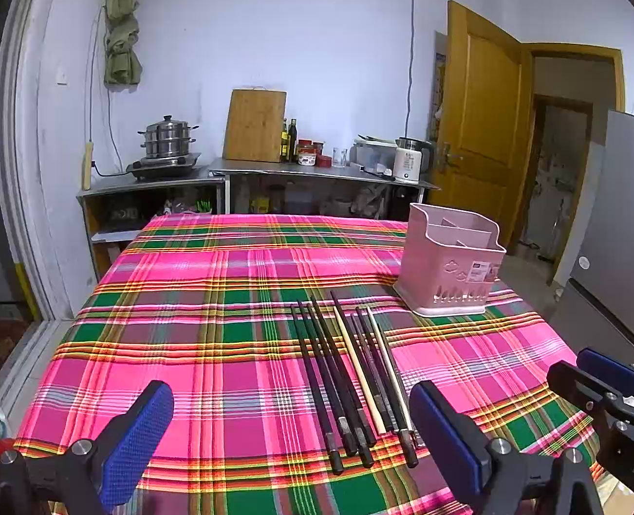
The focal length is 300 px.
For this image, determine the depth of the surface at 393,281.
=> 19.6 inches, roughly.
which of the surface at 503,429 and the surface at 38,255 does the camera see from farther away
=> That would be the surface at 38,255.
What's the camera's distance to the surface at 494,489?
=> Somewhere near 1.7 inches.
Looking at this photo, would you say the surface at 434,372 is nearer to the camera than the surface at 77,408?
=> No
